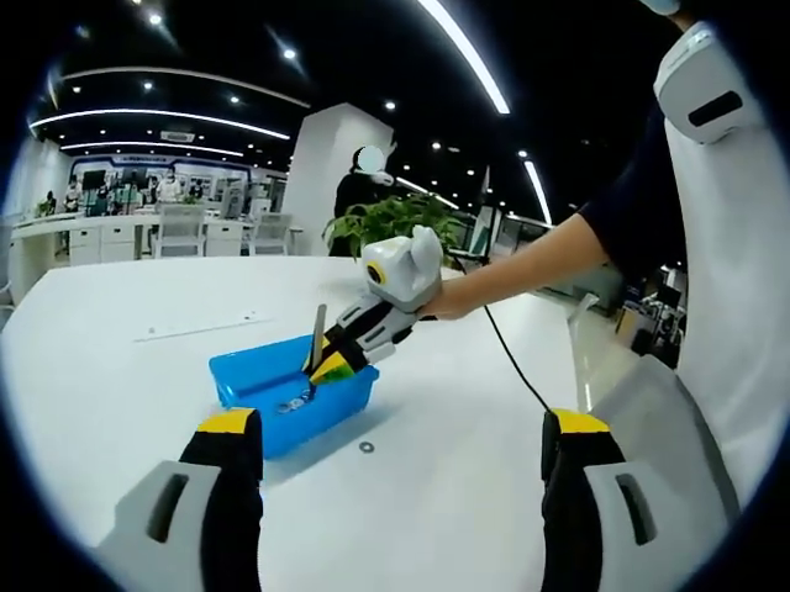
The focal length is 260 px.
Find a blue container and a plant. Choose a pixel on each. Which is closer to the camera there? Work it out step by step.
Blue container: pixel (264, 379), depth: about 28.6 cm
Plant: pixel (374, 222), depth: about 71.5 cm
Compare the depths: 28.6 < 71.5
Closer: blue container
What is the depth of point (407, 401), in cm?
33.5
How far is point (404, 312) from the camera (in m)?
0.28
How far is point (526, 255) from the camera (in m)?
0.28
